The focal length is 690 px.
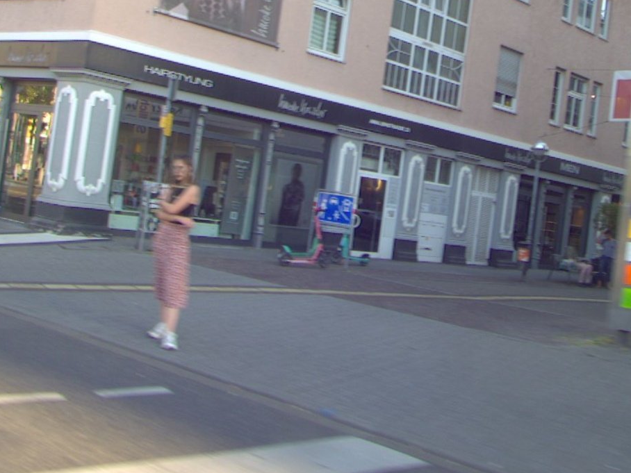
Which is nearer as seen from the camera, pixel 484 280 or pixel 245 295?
pixel 245 295

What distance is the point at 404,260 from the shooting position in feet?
62.2

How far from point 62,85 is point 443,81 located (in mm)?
10507

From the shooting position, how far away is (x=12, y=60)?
1497 cm

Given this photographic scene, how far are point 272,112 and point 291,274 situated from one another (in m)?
4.99

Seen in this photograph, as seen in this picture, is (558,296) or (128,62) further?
(558,296)

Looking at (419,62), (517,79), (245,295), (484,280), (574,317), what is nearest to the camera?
(245,295)

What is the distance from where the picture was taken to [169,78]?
1462cm

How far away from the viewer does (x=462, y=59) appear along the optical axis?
19.9 meters

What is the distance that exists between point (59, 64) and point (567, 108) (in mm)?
18562

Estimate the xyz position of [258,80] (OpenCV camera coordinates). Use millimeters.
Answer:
(-1293, -3495, 15857)

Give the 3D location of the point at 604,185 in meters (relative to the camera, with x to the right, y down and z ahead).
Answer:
(10.61, -1.76, 24.44)

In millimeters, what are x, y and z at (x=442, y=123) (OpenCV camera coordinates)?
(3675, -3134, 19445)

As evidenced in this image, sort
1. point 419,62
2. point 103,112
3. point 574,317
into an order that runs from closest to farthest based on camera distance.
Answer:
point 574,317 → point 103,112 → point 419,62

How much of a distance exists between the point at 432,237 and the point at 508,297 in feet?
21.4

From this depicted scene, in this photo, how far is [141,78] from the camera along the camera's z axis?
14262 millimetres

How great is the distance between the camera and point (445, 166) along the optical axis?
20840mm

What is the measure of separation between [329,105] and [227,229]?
391 centimetres

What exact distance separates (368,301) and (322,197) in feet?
15.8

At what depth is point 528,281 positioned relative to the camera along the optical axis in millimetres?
18625

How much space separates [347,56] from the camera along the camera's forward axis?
57.0 ft

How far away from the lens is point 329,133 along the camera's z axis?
685 inches

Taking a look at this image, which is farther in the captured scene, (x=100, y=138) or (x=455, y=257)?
(x=455, y=257)
